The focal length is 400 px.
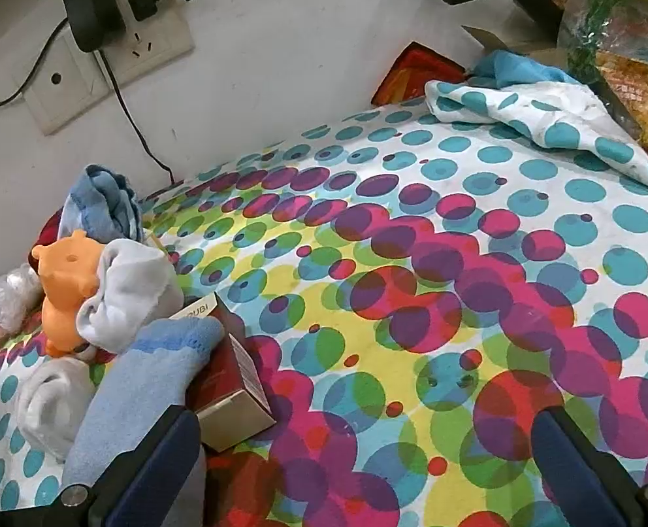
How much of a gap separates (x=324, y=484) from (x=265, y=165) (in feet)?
0.881

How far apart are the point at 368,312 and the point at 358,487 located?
7.9 cm

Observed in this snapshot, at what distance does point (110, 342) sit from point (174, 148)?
230 millimetres

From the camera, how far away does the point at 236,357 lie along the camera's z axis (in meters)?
0.148

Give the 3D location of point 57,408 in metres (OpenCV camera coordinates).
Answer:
(-0.135, 0.067, 0.158)

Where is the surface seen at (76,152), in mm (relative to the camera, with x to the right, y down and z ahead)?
(-247, -113, 335)

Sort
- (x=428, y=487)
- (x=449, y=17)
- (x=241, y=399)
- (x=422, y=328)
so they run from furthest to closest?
(x=449, y=17), (x=422, y=328), (x=241, y=399), (x=428, y=487)

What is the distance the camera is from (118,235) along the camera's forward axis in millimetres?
225

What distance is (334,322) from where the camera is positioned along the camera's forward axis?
0.597 ft

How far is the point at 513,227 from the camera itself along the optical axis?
189 mm

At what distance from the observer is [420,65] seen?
331mm

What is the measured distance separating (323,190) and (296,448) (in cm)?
17.9

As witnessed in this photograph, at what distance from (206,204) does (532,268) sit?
0.250 metres

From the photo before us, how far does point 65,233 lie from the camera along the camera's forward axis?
8.77 inches

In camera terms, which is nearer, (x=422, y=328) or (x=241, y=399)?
(x=241, y=399)

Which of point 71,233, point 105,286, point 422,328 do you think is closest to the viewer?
point 422,328

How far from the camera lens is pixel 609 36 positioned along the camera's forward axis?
232 millimetres

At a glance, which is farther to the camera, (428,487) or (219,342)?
(219,342)

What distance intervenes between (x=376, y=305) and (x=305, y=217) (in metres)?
0.095

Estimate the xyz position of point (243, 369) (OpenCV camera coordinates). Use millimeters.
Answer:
(-31, 39, 147)

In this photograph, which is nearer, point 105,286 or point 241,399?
point 241,399

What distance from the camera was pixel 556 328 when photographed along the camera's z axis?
0.454ft

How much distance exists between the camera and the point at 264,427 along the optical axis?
0.149 metres
